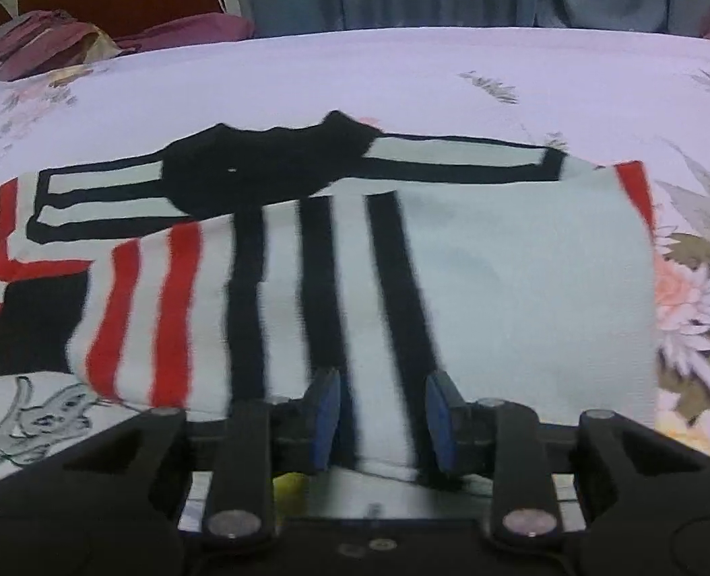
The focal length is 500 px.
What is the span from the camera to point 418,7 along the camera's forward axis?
4.158 ft

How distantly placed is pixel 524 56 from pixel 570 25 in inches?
40.66

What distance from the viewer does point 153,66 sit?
19.57 inches

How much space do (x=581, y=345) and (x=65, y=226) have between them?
13.37 inches

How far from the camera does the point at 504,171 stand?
28.3 centimetres

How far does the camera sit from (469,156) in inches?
11.76

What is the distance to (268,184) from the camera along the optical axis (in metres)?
0.312

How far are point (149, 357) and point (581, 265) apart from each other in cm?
21.4

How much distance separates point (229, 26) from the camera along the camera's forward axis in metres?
1.373

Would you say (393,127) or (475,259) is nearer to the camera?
(475,259)

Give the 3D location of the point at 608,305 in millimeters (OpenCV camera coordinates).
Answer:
(115, 9, 207)

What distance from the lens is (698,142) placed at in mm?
285

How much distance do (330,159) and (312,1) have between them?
4.166 ft

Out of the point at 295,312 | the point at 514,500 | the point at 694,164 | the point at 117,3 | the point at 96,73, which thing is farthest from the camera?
the point at 117,3

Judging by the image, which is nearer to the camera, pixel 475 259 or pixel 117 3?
pixel 475 259

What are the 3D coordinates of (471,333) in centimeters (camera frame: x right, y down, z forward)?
(5.1, 2.0, 21.4)

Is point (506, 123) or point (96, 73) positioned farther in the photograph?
point (96, 73)

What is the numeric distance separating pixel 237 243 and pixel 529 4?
132.3 centimetres

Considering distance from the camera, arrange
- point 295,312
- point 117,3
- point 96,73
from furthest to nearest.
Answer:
point 117,3, point 96,73, point 295,312

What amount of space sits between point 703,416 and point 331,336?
0.168 meters

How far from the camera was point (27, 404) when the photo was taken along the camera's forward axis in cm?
22.6

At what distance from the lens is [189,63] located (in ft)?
1.581

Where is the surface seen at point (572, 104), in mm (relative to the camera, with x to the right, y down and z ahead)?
(162, -137, 332)
